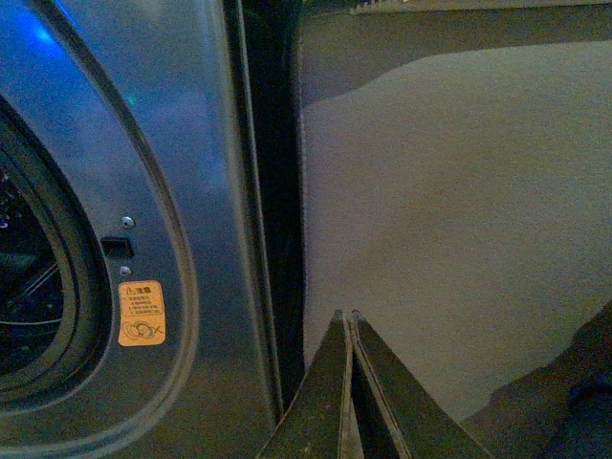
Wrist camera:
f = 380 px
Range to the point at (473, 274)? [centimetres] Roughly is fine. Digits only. 25
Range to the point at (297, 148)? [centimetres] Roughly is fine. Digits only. 22
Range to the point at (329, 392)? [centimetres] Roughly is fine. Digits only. 7
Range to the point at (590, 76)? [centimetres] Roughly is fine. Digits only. 19
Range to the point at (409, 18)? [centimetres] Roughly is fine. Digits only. 18
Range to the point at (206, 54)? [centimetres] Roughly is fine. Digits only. 18
